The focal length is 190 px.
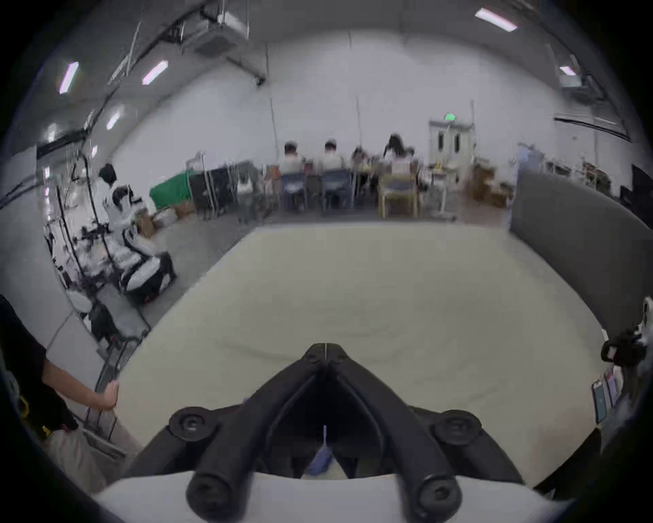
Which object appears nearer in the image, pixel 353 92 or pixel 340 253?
pixel 340 253

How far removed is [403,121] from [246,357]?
636.8 cm

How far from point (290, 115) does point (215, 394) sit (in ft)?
21.60

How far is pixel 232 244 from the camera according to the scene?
9.032ft

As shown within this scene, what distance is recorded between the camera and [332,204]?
374.8 cm

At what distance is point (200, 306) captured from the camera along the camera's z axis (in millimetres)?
698

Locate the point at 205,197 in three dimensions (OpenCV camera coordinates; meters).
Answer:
(-3.185, -1.706, 4.261)

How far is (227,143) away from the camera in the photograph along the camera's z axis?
17.728 feet

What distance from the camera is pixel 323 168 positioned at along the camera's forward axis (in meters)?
2.88

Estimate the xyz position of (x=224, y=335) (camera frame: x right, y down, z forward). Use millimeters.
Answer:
(-342, 243, 559)

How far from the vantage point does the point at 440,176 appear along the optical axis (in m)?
2.64

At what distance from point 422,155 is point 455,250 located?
17.798ft

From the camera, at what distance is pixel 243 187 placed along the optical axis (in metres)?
3.14

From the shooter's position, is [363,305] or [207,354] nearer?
[207,354]

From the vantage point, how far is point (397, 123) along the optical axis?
4457 millimetres

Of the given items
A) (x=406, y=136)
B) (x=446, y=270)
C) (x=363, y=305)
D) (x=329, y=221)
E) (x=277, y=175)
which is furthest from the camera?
(x=406, y=136)

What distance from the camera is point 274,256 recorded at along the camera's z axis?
1.05 m

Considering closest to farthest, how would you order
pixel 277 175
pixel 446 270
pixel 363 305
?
pixel 363 305
pixel 446 270
pixel 277 175

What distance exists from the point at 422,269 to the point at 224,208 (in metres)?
5.95

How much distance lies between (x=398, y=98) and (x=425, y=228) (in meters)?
5.48

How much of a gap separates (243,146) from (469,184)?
748.2 cm

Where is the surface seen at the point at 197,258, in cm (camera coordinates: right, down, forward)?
(-190.5, -6.5, 244.3)

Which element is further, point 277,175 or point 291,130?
point 291,130
